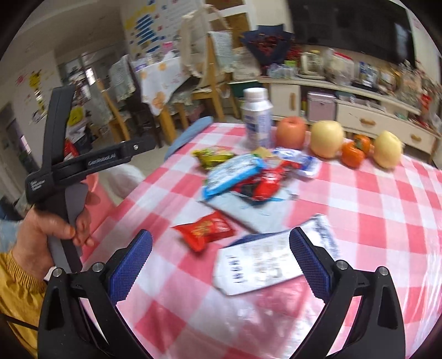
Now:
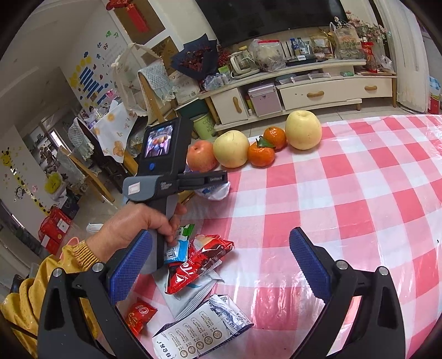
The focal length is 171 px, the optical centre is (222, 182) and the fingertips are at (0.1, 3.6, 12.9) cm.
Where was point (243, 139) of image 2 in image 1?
[341, 134]
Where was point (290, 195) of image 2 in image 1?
[376, 202]
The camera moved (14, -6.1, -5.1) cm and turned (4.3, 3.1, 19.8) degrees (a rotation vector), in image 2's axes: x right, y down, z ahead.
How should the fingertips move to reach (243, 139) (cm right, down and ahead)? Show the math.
Match in image 1: (341, 134)
Lens distortion: too large to triangulate
Depth ≈ 33.8 cm
Right of the camera ≈ 4.3 cm
Down from the camera ≈ -8.8 cm
From the fingertips = (right, down, depth) - fingertips = (4.3, -8.8, 33.8) - (0.1, 3.6, 12.9) = (4.2, -12.4, 20.9) cm
Between the fingers? no
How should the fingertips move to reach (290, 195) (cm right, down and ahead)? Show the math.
Match in image 1: (376, 202)
Lens distortion: too large to triangulate
Depth ≈ 26.4 cm
Right of the camera ≈ 11.2 cm
Down from the camera ≈ 2.2 cm
From the fingertips = (right, down, depth) - fingertips = (11.2, 2.2, 26.4) - (0.1, 3.6, 12.9) = (11.1, -1.4, 13.5) cm
Between the fingers? no
